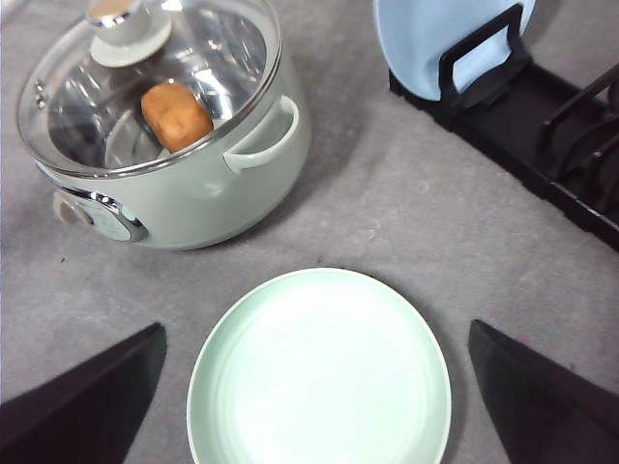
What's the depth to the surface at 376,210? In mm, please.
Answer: It's 429 millimetres away.
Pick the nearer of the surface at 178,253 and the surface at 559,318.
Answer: That would be the surface at 559,318.
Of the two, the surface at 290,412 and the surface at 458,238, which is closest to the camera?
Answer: Pretty sure it's the surface at 290,412.
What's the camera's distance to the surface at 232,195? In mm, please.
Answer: I'd estimate 369 millimetres.
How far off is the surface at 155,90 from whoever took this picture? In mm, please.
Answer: About 427 millimetres from the camera.
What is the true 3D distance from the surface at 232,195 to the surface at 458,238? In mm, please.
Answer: They're about 206 millimetres apart.
